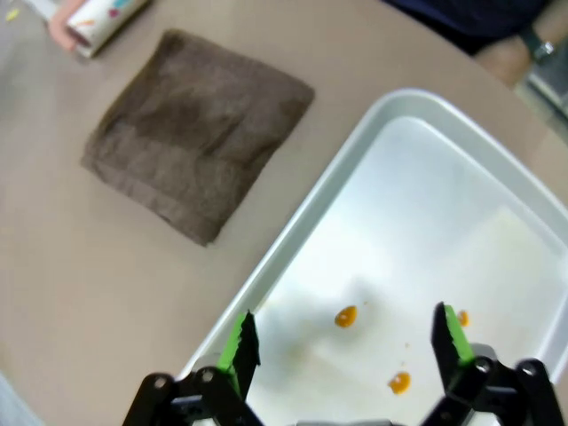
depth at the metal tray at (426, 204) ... 24.8 centimetres
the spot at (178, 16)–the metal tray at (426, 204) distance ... 31.2 centimetres
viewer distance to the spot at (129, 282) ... 24.7 centimetres
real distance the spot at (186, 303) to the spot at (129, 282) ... 5.4 centimetres
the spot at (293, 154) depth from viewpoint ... 25.8 centimetres
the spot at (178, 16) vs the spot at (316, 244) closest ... The spot at (316, 244)
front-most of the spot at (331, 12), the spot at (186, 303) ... The spot at (186, 303)
